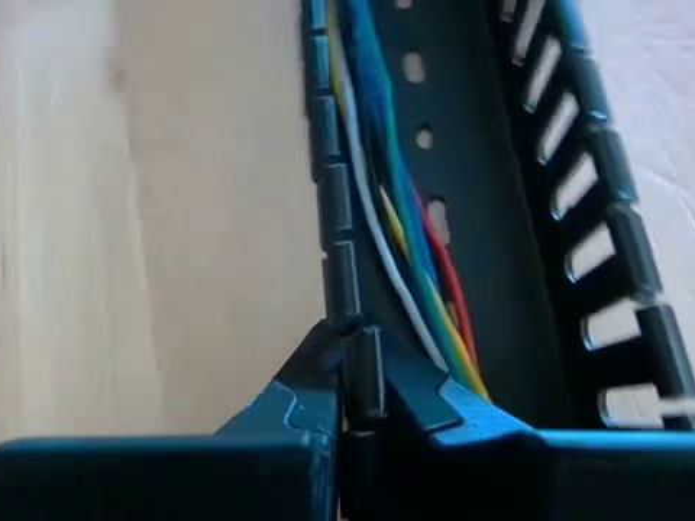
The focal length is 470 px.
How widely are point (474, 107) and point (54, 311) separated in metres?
0.139

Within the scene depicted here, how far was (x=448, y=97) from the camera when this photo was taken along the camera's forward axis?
14.3 cm

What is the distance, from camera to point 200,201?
13.6cm

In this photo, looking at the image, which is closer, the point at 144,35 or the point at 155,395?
the point at 155,395

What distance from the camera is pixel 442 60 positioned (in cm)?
14.7

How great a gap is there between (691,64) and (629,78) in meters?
0.015

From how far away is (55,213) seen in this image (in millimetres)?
142

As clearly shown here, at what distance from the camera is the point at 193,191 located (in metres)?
0.137

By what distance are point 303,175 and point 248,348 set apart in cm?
5.1

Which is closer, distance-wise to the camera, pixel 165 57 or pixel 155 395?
pixel 155 395

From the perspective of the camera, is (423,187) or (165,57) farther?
(165,57)

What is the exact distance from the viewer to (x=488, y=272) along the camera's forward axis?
12.6cm

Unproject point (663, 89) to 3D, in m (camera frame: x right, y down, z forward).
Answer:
(0.081, -0.044, 0.127)

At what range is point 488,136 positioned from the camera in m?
0.139

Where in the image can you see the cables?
(398, 232)

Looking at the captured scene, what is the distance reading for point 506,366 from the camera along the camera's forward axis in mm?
119

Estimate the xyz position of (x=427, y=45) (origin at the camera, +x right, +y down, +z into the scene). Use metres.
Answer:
(0.025, -0.067, 0.148)
